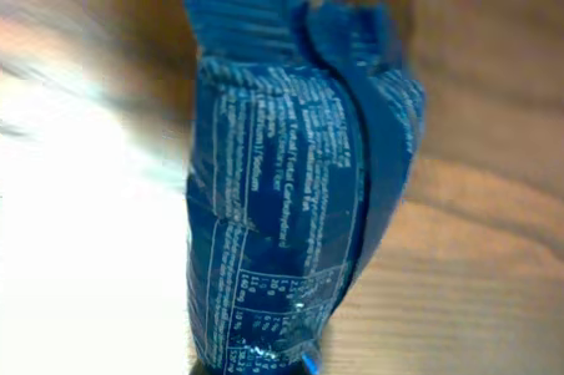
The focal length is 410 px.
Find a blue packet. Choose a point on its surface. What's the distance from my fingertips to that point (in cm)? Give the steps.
Where the fingertips would meet: at (237, 371), depth ≈ 9.5 cm
Blue packet: at (310, 99), depth ≈ 6.3 cm
Forward = object depth - fingertip depth = 6.3 - 9.5 = -3.2 cm
Right of the fingertips ≈ 1.1 cm
Down from the fingertips ≈ -5.4 cm
Distance = √(forward² + right² + down²) = √((-3.2)² + 1.1² + (-5.4)²) = 6.4 cm
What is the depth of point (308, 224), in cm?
6.4
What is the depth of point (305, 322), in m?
0.071
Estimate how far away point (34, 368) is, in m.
0.139
